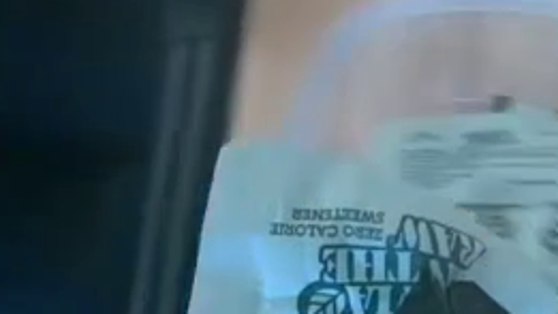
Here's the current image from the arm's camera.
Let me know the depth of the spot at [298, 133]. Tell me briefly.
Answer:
Somewhere near 242 millimeters.
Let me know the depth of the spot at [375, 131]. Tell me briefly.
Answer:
Somewhere near 224 millimeters.
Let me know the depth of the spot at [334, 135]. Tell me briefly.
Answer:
Somewhere near 233 millimeters.
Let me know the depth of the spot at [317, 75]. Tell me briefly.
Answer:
Somewhere near 244 millimeters.
